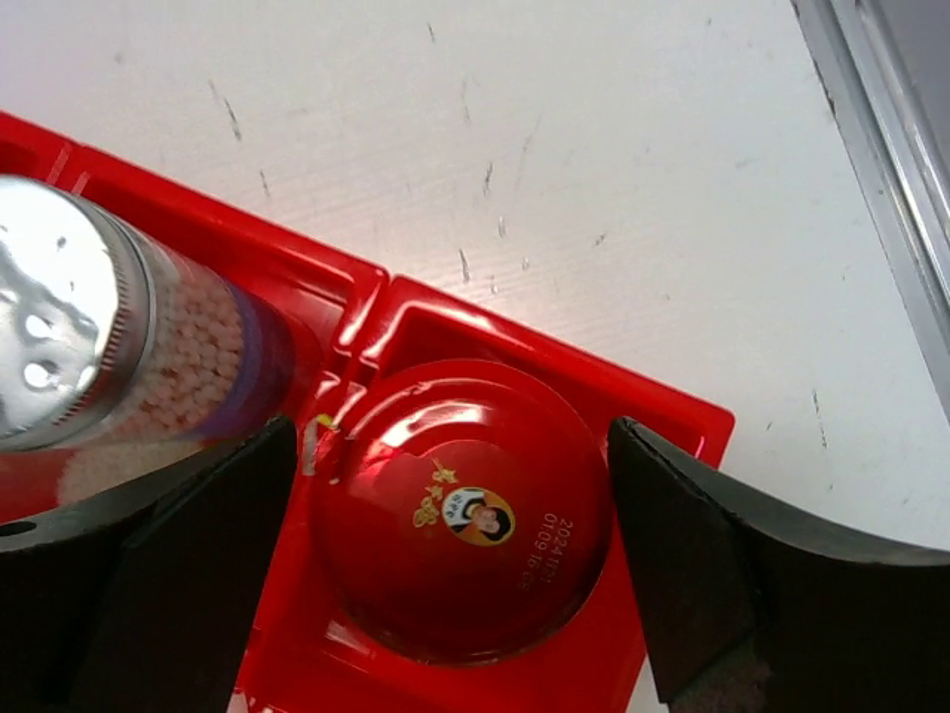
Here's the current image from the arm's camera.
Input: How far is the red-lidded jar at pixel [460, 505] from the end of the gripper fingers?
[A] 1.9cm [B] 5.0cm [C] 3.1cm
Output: C
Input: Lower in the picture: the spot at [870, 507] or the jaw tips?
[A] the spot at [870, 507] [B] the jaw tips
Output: A
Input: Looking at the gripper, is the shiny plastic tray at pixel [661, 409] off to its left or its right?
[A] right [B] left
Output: A
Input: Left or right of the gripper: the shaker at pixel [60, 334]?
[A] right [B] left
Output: B
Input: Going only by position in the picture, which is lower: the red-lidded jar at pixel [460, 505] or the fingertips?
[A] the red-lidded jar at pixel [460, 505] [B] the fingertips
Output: A
